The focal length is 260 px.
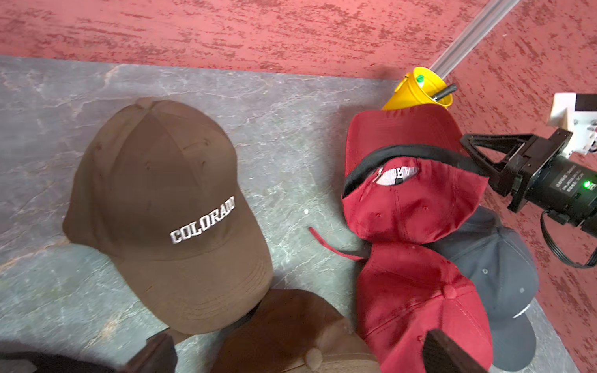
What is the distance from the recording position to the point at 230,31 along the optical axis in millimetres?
440

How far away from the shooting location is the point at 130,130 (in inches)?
9.81

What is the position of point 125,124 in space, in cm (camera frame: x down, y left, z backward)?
(-5.4, 16.2, -25.2)

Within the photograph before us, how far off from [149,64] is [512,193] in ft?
1.83

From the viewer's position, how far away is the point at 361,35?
0.54 meters

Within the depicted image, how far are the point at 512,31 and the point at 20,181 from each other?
0.88m

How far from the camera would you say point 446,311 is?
292 mm

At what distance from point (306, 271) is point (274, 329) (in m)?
0.12

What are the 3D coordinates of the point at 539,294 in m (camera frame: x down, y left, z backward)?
(0.225, -0.536, -0.581)

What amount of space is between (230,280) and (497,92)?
694mm

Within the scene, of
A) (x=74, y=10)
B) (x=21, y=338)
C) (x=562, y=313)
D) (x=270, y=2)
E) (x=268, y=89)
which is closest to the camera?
(x=21, y=338)

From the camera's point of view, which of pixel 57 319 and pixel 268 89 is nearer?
pixel 57 319

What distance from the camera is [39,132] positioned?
323mm

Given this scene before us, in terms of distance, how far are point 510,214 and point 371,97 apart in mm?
415

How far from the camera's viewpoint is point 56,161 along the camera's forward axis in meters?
0.32

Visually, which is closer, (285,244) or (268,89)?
(285,244)

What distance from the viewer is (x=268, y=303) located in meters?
0.31

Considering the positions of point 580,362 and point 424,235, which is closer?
point 424,235

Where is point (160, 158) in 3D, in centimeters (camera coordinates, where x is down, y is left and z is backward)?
(-2.3, 12.7, -24.6)

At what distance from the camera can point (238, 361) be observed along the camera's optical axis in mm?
248

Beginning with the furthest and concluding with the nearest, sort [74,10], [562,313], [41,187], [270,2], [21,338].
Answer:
[562,313] > [270,2] > [74,10] > [41,187] > [21,338]

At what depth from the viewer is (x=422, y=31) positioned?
23.16 inches

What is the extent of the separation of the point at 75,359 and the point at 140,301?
6.5 centimetres
